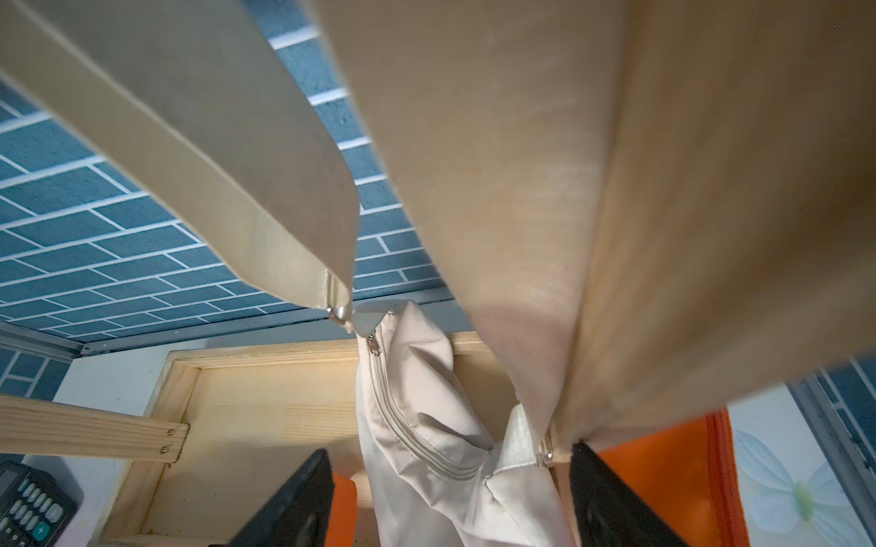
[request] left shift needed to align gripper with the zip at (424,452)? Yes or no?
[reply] Yes.
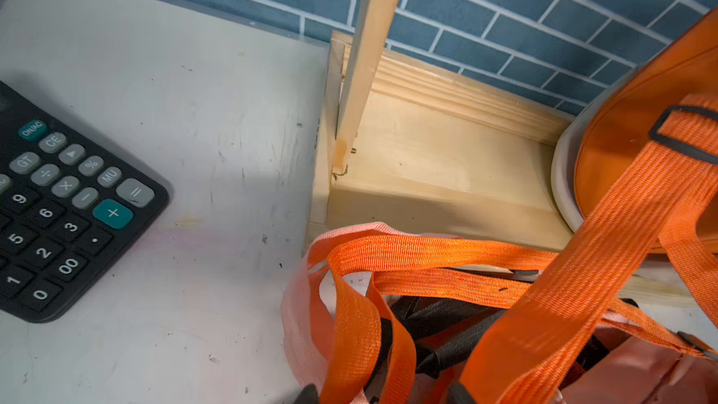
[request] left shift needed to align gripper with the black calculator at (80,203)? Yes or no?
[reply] Yes.
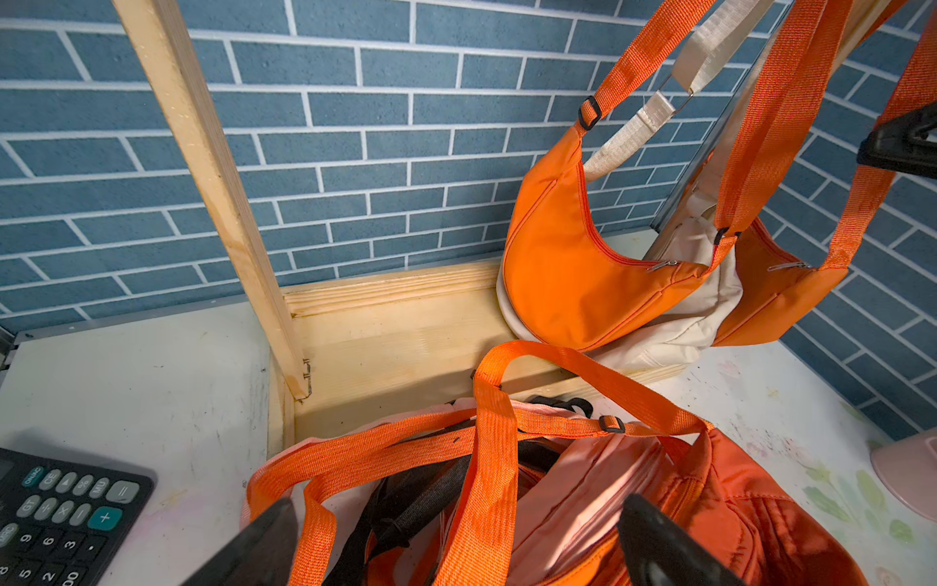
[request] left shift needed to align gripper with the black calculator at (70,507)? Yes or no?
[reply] Yes.
